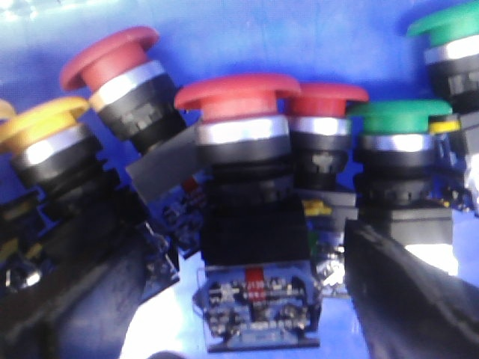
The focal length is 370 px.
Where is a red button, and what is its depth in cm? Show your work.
Pixel: (118, 52)
Endpoints: (61, 86), (157, 31)
Apparent size = sqrt((157 - 61)**2 + (86 - 31)**2) = 111 px
True size ~ 3.7 cm
Distance = focal length * true size / apparent size = 370 * 3.7 / 111 = 12.3 cm
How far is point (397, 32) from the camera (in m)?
0.161
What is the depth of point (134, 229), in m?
0.104
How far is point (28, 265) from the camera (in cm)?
12.2
